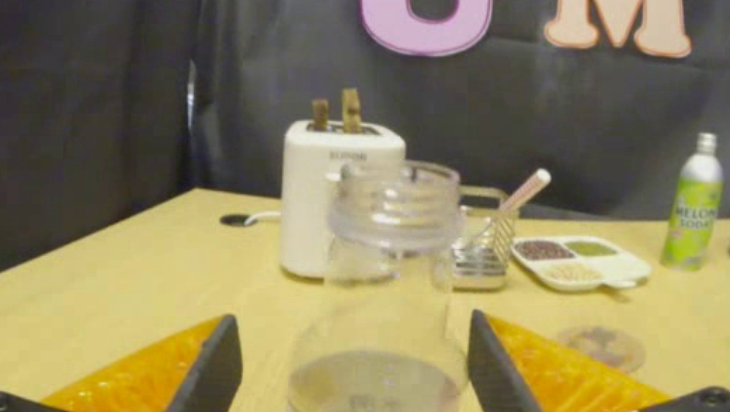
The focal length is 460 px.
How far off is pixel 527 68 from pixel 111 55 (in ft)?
2.379

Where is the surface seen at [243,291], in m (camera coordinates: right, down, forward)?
(-0.120, 0.100, 0.442)

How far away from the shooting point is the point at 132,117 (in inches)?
24.98

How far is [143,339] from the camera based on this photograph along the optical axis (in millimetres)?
328

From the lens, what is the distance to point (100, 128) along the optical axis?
1.846 feet

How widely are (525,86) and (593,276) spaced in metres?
0.492

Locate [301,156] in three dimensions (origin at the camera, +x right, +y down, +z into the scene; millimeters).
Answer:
(-62, -53, 437)

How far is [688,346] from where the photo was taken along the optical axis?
31.3cm

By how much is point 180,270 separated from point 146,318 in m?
0.116

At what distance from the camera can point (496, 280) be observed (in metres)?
0.472

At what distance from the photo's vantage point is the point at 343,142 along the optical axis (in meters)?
0.443

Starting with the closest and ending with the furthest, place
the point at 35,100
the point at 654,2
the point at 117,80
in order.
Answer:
the point at 35,100 < the point at 117,80 < the point at 654,2

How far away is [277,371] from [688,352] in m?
0.335

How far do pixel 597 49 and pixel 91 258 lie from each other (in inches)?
36.67

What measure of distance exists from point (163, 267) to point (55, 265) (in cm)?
12.8

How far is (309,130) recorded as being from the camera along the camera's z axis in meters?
0.503

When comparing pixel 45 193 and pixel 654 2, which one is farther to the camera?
pixel 654 2

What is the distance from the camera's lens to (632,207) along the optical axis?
853 mm

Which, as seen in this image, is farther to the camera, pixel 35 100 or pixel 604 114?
pixel 604 114

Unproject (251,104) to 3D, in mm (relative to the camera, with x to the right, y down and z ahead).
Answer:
(-229, -229, 886)

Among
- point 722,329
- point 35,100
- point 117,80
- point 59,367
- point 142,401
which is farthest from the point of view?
point 117,80

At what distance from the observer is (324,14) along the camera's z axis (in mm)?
833
